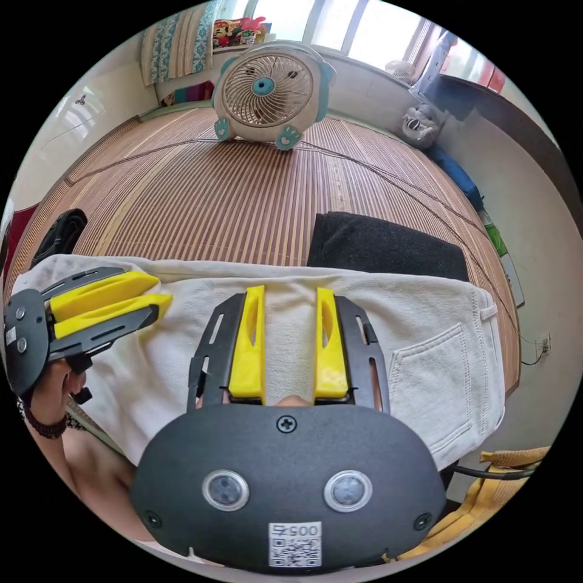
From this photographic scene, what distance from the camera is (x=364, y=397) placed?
56 millimetres

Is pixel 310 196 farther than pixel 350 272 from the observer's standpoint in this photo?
Yes

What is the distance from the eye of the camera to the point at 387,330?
0.160 meters

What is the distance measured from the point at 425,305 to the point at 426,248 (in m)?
0.115

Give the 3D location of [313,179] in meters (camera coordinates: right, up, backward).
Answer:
(0.041, 0.235, -0.300)

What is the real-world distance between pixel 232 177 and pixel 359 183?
27.4cm

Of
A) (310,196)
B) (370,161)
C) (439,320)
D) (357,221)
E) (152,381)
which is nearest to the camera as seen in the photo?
(152,381)

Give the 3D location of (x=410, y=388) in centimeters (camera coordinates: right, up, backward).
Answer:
(12.5, -10.1, -14.0)

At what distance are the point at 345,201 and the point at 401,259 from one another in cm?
16.1

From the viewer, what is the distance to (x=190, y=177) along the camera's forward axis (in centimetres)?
25.5

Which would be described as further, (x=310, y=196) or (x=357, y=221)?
(x=310, y=196)

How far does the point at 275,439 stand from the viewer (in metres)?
0.040

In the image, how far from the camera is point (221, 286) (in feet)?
0.519

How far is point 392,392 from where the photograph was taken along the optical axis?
0.446 feet

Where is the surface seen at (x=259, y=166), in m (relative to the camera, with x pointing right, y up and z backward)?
(-0.072, 0.269, -0.295)

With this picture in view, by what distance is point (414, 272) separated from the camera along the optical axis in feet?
0.661

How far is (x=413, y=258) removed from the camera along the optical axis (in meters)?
0.207

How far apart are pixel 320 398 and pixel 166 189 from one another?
0.392 metres

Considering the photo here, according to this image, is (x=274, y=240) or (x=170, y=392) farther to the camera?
(x=274, y=240)

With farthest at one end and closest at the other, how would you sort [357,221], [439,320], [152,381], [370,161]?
[370,161]
[357,221]
[439,320]
[152,381]

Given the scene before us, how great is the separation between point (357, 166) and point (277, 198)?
0.286 metres

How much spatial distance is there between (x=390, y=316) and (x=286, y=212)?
21.2cm

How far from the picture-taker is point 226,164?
0.283 metres
